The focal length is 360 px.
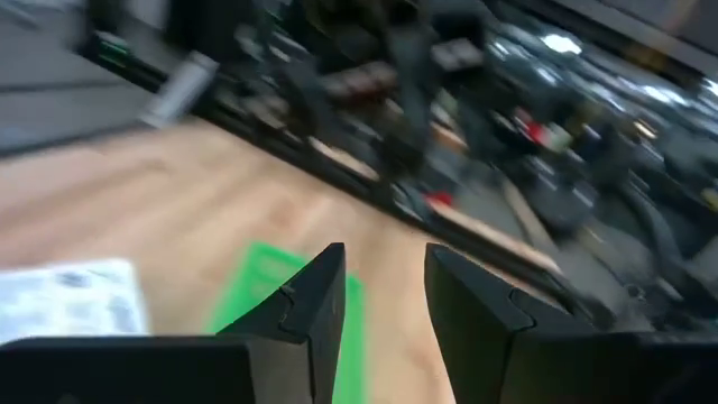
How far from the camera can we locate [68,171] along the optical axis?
1.293 ft

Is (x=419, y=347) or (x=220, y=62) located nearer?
(x=419, y=347)

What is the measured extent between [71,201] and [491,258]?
23.40 inches

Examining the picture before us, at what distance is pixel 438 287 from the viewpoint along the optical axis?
0.09 m

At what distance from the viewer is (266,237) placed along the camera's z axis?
44.3 centimetres

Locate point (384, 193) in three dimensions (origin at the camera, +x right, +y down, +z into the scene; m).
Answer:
(0.048, -0.010, 0.645)

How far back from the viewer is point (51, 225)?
1.066 feet

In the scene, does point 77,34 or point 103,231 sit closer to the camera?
point 103,231

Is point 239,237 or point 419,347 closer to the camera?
point 419,347

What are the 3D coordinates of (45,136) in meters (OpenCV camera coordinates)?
(-0.371, -0.075, 0.429)

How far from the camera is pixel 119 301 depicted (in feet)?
0.88

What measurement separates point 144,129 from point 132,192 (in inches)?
6.92

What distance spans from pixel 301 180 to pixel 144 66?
0.39 m

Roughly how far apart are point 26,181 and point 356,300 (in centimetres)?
34.6

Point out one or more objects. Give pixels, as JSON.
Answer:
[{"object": "green bin", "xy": [264, 293]}]

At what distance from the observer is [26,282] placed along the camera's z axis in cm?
25.2

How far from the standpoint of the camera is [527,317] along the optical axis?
0.06 m

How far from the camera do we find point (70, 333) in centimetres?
23.6
